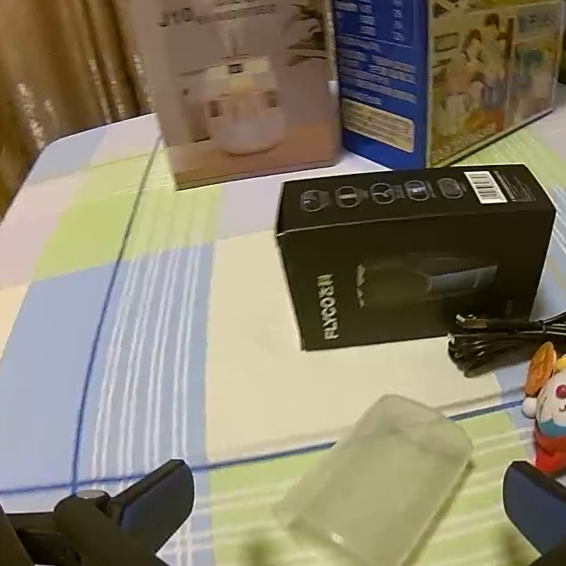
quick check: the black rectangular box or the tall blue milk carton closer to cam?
The black rectangular box.
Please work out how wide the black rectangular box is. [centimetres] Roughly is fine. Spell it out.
Nine centimetres.
